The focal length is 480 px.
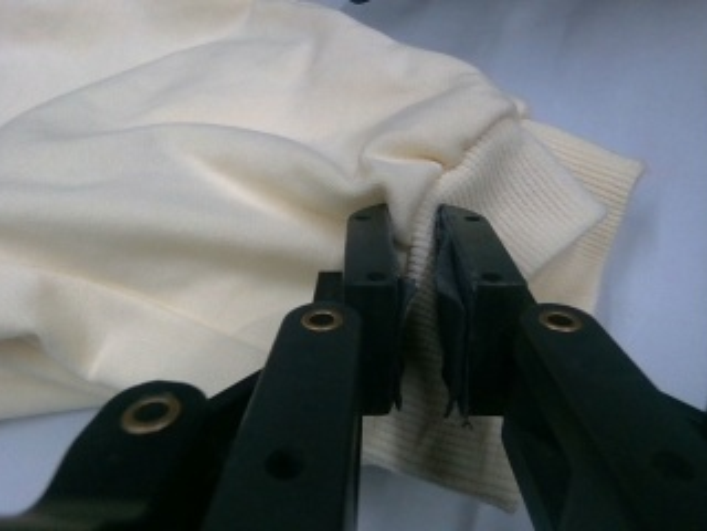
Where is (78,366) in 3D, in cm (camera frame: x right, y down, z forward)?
(-6.1, 2.2, 10.9)

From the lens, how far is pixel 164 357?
11.1 cm

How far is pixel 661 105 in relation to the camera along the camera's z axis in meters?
0.155

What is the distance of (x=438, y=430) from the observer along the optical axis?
0.094 metres

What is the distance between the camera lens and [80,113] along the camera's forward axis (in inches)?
6.15

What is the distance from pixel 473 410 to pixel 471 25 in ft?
0.546

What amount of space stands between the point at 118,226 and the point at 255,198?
0.032 m

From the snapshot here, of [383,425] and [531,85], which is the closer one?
[383,425]

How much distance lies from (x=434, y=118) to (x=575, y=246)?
0.154 feet

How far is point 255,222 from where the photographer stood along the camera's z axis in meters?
0.116

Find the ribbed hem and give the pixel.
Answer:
[487,209]

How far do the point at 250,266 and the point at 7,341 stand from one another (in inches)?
2.21

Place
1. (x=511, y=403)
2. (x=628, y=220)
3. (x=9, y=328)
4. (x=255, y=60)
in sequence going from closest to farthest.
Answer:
(x=511, y=403), (x=9, y=328), (x=628, y=220), (x=255, y=60)

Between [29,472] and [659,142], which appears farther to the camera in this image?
[659,142]

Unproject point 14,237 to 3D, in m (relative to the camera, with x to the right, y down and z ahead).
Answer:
(-0.086, -0.007, 0.126)

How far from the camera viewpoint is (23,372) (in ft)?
0.374

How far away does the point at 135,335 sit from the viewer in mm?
113

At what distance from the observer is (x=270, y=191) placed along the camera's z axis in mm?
121
